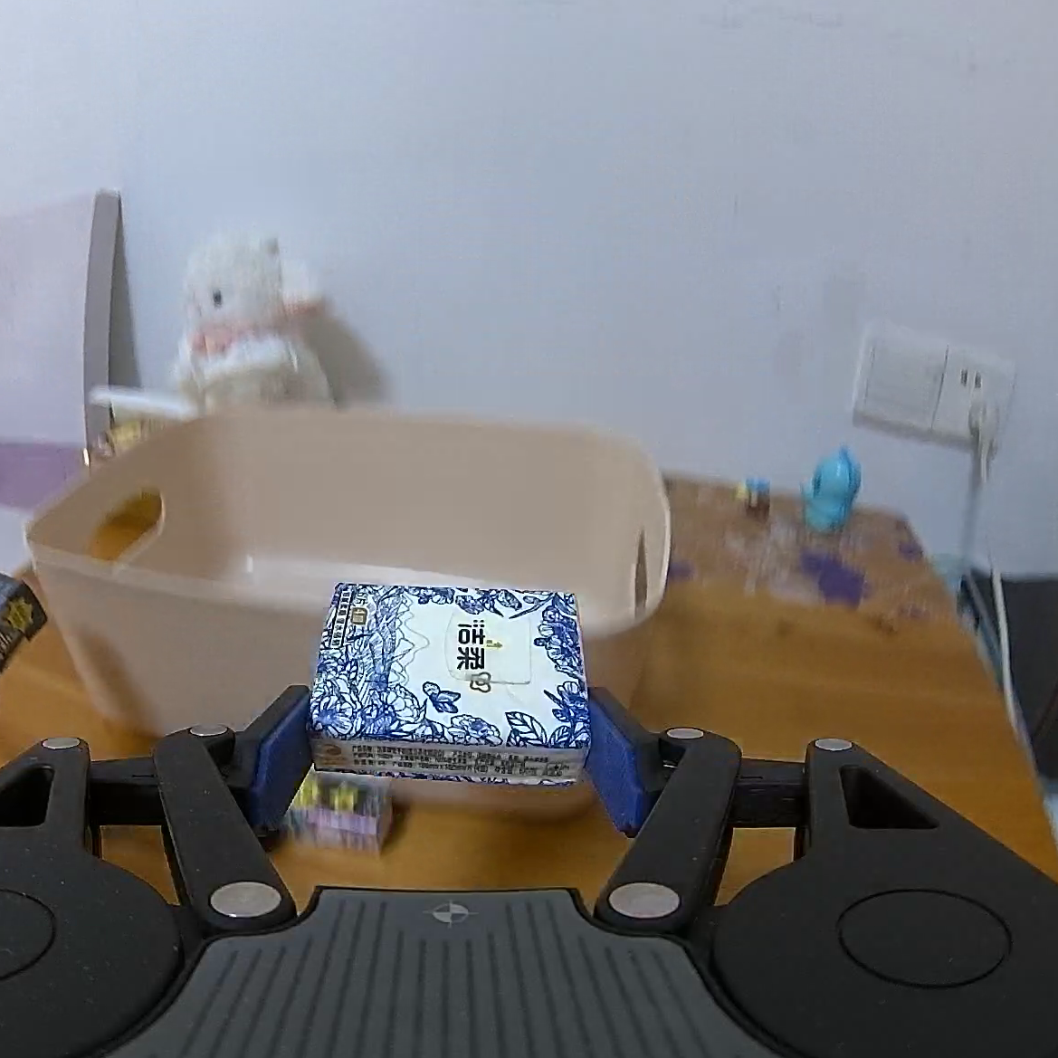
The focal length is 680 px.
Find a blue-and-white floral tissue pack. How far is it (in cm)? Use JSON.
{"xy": [431, 681], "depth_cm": 13.3}
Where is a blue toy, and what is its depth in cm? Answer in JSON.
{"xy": [833, 490], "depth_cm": 51.8}
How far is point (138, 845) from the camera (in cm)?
26.9
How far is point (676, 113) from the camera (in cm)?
47.1
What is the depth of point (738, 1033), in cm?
3.9
